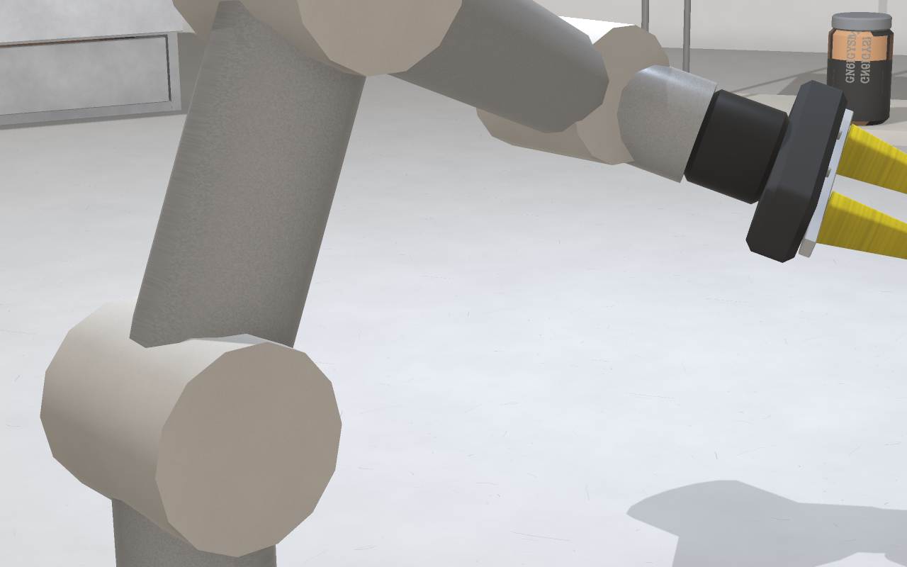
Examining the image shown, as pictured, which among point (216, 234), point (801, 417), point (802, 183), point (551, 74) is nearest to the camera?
point (216, 234)

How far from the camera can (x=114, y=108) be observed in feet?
7.249

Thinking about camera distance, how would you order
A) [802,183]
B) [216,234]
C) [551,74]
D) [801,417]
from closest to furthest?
[216,234], [551,74], [802,183], [801,417]

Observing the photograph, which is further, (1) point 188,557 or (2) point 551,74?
(2) point 551,74

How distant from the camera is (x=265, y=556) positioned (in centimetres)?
58.7

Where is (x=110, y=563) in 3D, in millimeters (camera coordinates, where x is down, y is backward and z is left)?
(141, -879, 173)

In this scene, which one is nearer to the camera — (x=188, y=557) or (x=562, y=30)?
(x=188, y=557)

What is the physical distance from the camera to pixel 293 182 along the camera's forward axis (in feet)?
1.839

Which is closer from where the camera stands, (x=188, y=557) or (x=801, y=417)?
(x=188, y=557)

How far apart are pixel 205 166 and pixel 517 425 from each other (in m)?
0.538

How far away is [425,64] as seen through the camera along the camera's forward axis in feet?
2.148

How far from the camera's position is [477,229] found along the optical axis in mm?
1577

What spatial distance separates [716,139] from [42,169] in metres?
1.157

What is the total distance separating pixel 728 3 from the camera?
2723 millimetres

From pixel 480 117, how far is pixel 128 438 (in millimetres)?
411

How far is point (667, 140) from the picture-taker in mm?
874

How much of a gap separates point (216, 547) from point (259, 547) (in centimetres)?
1.7

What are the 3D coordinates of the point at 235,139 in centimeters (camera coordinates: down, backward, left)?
(-4.6, -55.6, 7.0)

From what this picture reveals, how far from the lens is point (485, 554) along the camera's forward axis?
883 mm

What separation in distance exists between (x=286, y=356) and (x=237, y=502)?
0.161 ft

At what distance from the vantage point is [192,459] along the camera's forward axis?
0.542 m

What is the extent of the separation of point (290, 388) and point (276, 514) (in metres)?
0.043

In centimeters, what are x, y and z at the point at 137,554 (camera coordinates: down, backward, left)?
(8.9, -57.4, 10.4)
